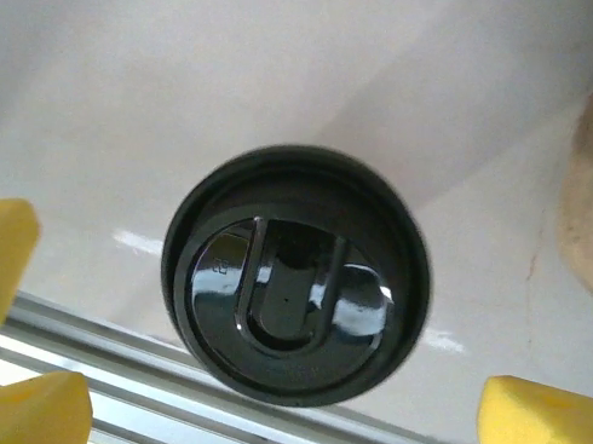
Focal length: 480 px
the takeout coffee at pixel 295,274 distance (gripper tips) ... 4.9 centimetres
